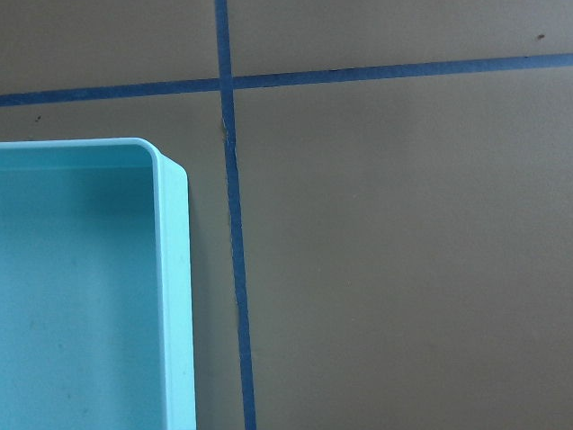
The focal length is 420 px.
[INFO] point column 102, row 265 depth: 354 mm
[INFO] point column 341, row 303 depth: 357 mm
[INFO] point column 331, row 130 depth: 349 mm
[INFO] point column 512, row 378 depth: 357 mm
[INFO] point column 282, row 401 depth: 362 mm
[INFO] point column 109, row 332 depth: 357 mm
